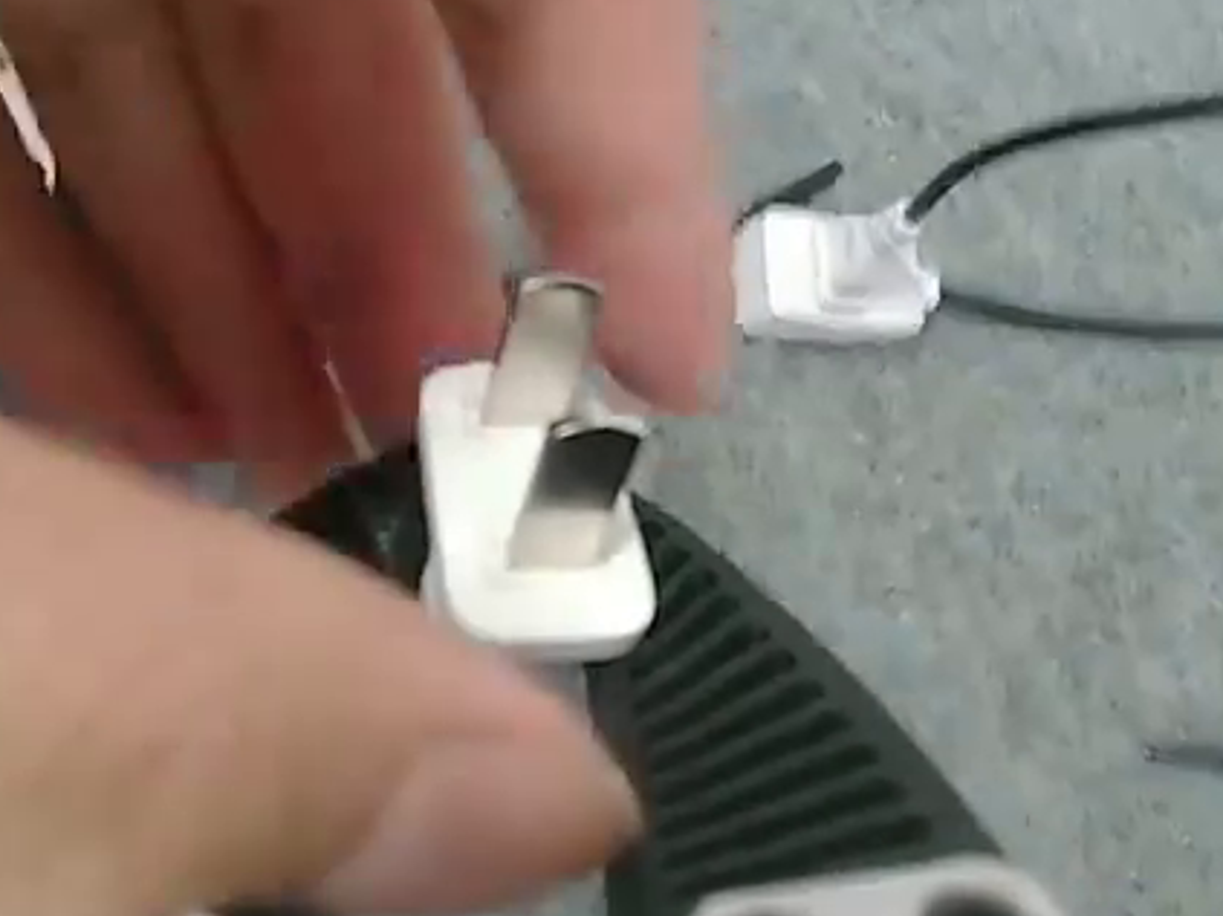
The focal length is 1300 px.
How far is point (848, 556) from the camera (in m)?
0.335
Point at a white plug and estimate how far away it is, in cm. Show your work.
Pixel: (825, 278)
Edges: (834, 215), (839, 342)
Size in pixels = sqrt((839 - 834)^2 + (342 - 215)^2) = 127 px
Actual size: about 3.4 cm
Distance = focal length * actual size / size in pixels = 1300 * 3.4 / 127 = 34.8 cm
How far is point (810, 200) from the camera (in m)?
0.373
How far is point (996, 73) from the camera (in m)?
0.419
